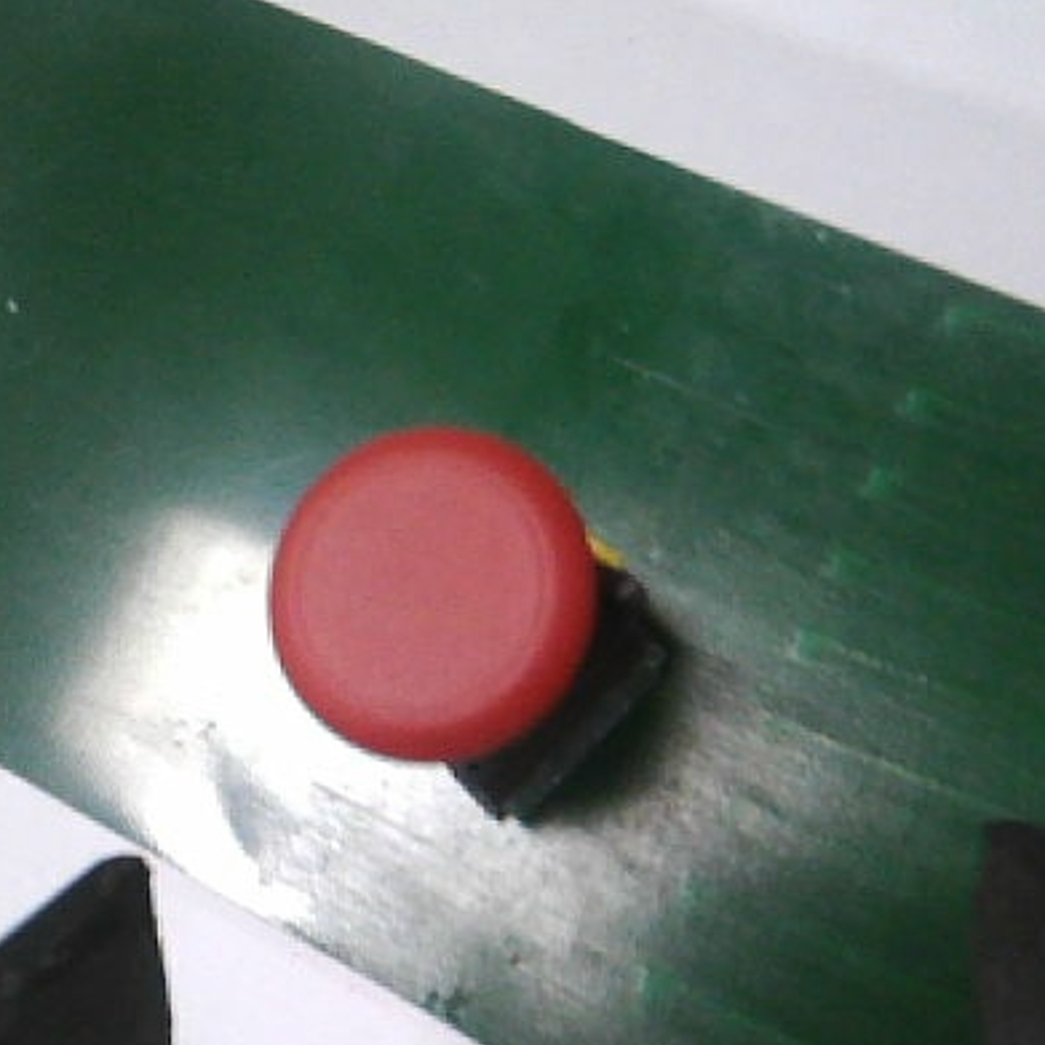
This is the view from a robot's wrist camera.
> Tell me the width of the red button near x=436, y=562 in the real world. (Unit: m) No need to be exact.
about 0.04 meters
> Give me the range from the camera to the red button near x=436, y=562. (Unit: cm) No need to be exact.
about 15 centimeters
